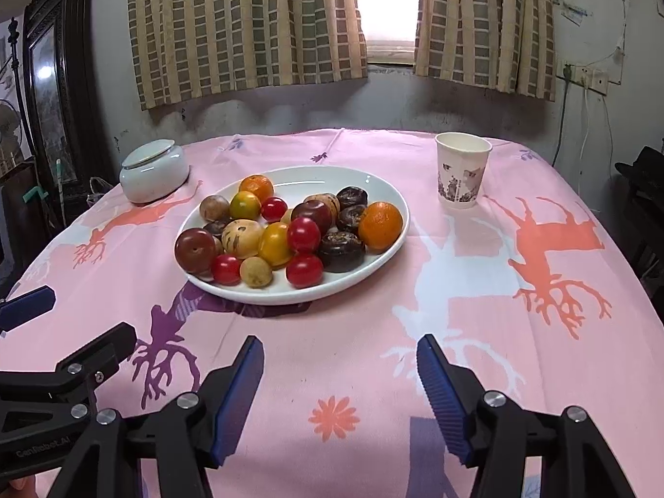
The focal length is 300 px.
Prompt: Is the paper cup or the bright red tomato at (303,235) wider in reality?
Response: paper cup

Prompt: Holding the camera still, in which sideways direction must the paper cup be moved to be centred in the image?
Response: left

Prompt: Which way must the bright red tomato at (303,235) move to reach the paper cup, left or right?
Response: right

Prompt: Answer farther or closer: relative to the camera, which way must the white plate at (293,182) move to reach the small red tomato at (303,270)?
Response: closer

